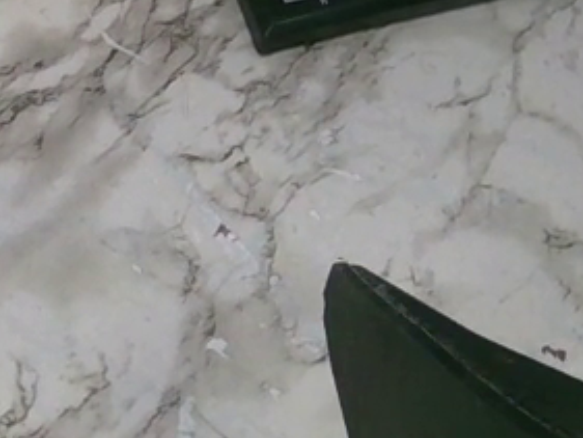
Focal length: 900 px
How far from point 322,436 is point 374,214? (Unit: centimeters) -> 9.3cm.
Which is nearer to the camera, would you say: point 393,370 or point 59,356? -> Point 393,370.
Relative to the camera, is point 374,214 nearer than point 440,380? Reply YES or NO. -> NO.
